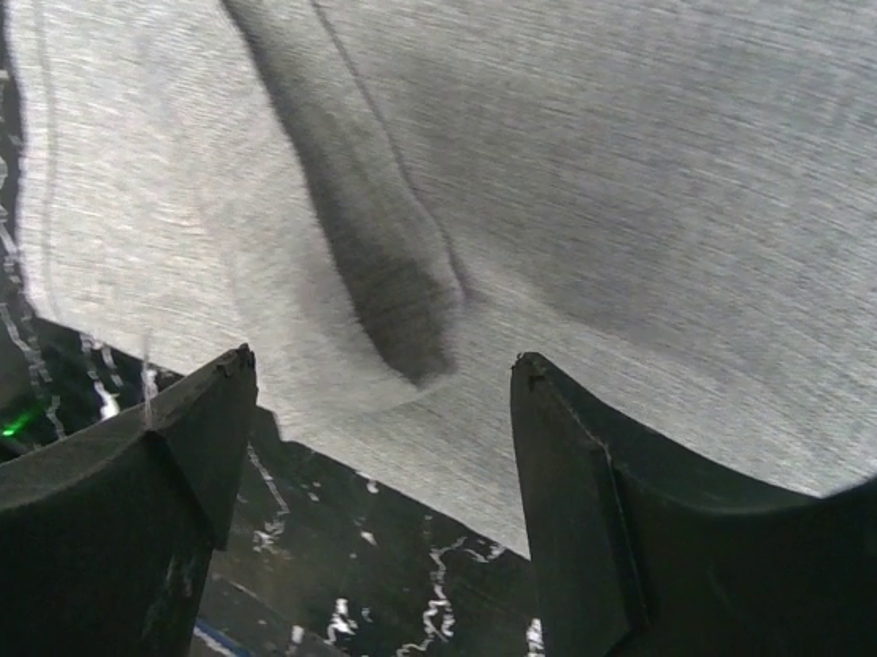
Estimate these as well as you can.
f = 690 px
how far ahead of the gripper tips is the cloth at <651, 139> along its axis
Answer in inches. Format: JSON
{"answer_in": 1.1}
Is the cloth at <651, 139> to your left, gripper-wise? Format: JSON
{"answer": false}
